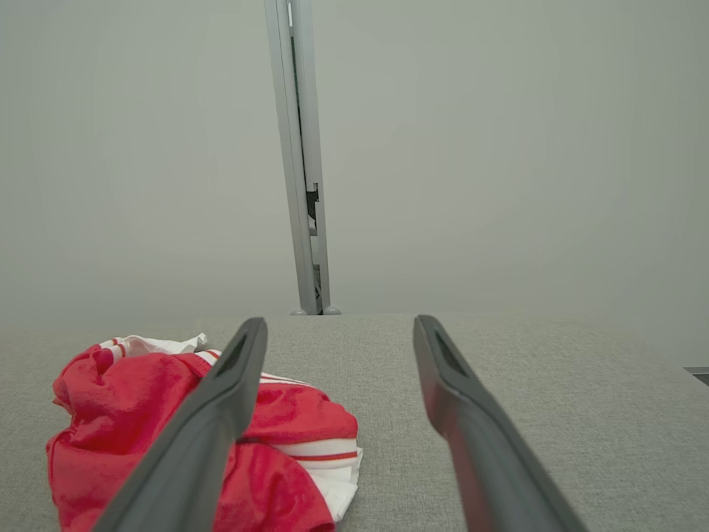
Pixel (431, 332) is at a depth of 0.095 metres.
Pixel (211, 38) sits 0.614 metres from the camera.
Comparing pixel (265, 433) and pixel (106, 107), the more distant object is pixel (106, 107).
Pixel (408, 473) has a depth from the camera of 0.235 metres.
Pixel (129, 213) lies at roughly 0.702 metres from the camera.
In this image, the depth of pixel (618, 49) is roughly 0.623 metres.
